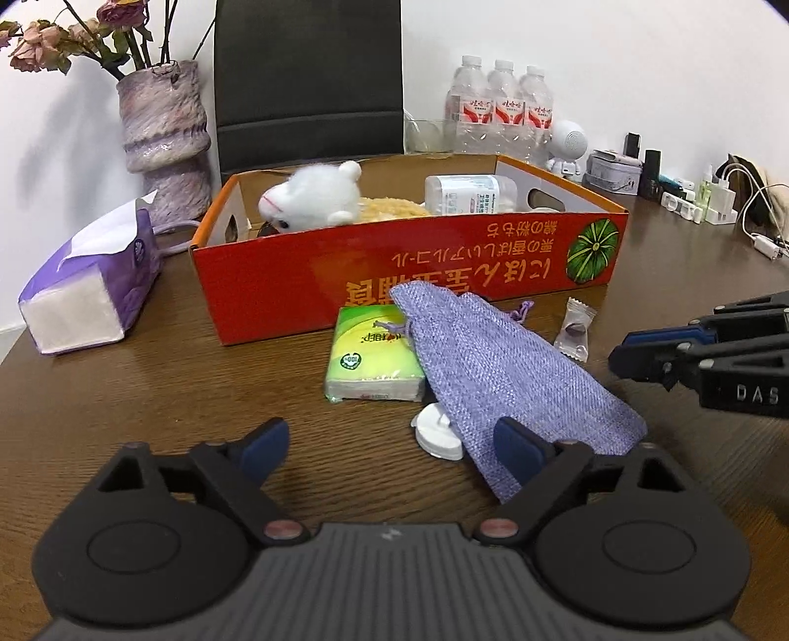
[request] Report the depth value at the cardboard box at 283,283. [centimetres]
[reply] 21.2 cm
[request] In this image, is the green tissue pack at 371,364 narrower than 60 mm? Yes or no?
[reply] yes
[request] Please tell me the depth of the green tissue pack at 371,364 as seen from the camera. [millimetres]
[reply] 186 mm
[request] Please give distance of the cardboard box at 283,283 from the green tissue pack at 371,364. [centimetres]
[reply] 7.5 cm
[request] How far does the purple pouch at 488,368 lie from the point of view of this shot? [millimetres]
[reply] 186 mm
